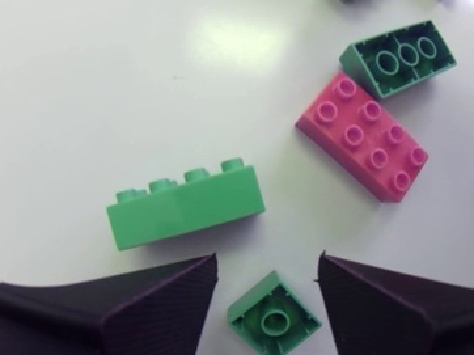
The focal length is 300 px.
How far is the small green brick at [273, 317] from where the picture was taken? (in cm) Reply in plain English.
Looking through the camera, the small green brick at [273, 317] is about 13.0 centimetres away.
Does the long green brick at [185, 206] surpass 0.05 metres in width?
no
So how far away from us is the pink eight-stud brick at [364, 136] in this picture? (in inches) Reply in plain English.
Seen from the camera, the pink eight-stud brick at [364, 136] lies at a depth of 5.2 inches.
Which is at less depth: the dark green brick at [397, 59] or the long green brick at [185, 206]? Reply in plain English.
Between the dark green brick at [397, 59] and the long green brick at [185, 206], the one more in the foreground is the long green brick.
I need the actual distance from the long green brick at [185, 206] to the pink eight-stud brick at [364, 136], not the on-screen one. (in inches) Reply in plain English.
The long green brick at [185, 206] and the pink eight-stud brick at [364, 136] are 3.4 inches apart.
